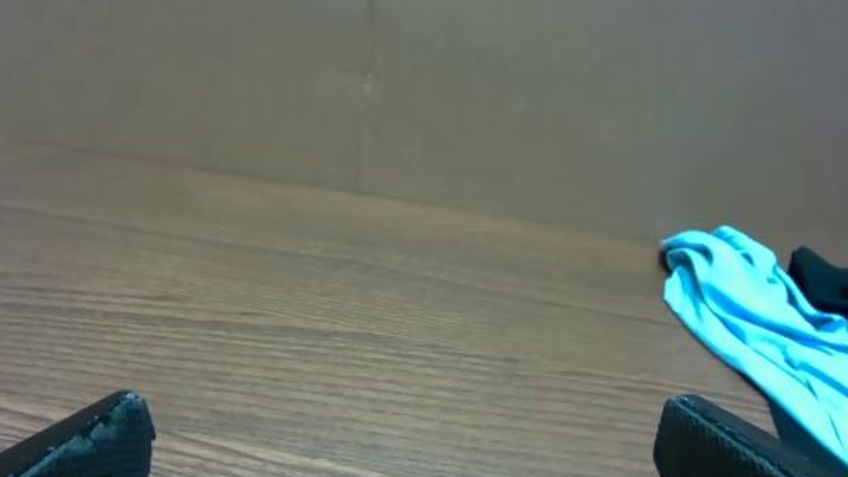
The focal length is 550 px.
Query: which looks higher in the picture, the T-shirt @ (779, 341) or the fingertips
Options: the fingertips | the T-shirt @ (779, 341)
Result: the T-shirt @ (779, 341)
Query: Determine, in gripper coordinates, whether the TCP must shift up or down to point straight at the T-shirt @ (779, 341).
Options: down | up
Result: down
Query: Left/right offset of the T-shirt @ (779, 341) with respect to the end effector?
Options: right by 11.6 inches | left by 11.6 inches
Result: right by 11.6 inches
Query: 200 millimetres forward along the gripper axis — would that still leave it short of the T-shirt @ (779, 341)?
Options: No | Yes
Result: Yes
